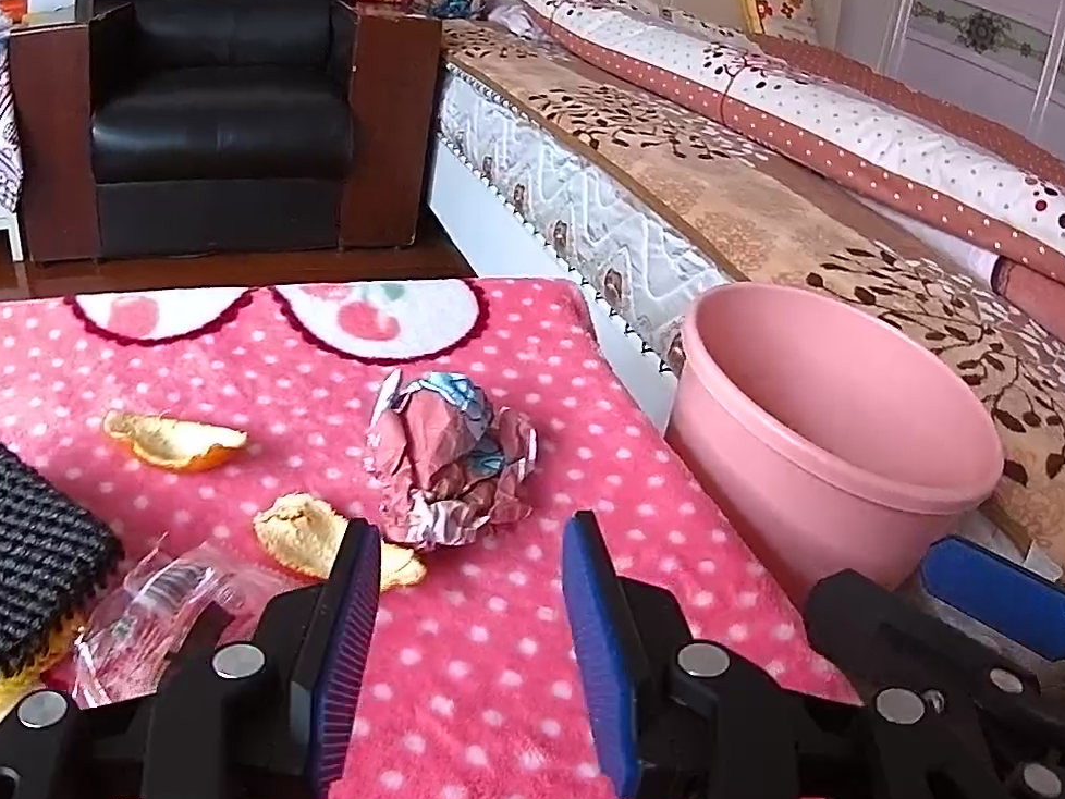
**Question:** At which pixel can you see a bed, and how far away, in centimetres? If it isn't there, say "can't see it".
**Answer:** (847, 212), 69.1 cm

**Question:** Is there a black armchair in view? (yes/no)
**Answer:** Yes.

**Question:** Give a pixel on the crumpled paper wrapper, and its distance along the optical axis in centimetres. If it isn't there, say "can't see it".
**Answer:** (452, 457), 26.0 cm

